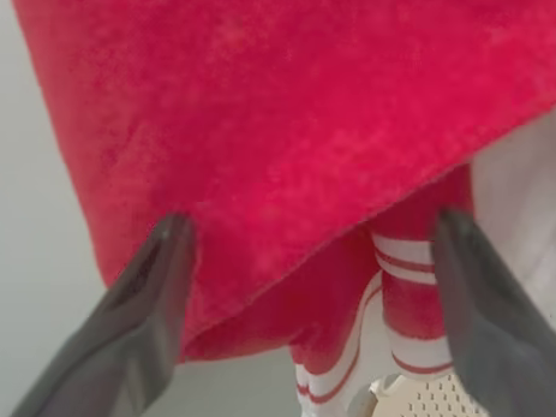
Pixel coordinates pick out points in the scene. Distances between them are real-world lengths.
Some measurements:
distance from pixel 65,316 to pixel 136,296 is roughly 31 inches
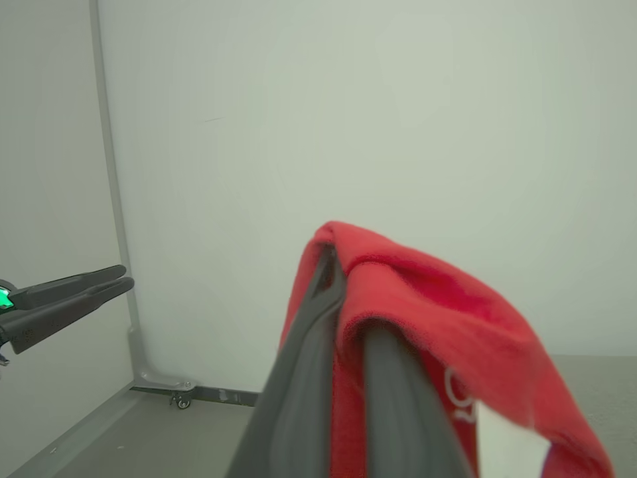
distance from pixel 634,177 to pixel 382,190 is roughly 21 inches
